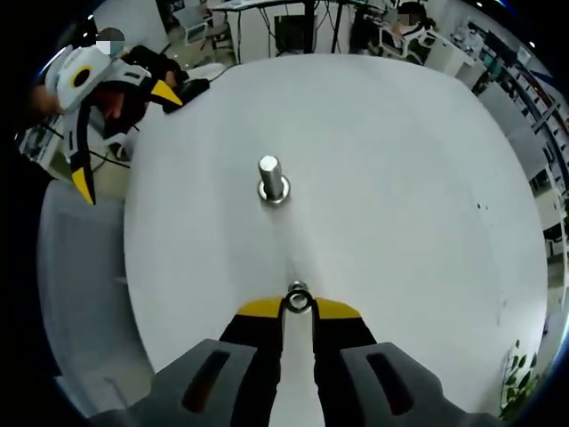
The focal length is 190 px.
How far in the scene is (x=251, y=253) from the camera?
199mm

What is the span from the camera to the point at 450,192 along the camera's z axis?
0.719ft

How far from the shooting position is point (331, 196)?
0.218m

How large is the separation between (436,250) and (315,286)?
0.170m

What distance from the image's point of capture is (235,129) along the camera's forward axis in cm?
25.5

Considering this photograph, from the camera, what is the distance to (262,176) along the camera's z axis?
0.552 ft

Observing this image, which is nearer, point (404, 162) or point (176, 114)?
point (404, 162)

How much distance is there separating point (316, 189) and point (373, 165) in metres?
0.092

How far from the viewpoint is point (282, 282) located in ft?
0.620

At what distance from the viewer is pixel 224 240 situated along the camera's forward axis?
204 mm

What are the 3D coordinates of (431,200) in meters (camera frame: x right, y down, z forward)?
(0.202, -0.023, 0.215)

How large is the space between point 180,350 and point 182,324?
39 millimetres

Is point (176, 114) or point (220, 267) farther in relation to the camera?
point (176, 114)

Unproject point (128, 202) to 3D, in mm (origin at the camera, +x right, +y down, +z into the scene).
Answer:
(-264, -24, 223)

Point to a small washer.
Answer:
(299, 299)

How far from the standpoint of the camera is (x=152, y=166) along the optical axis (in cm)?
24.1

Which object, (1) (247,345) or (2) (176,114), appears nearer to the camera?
(1) (247,345)
